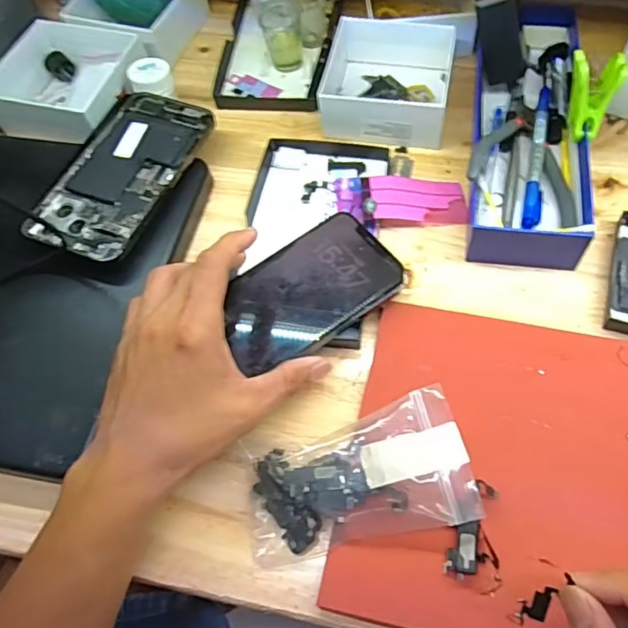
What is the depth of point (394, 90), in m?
0.448
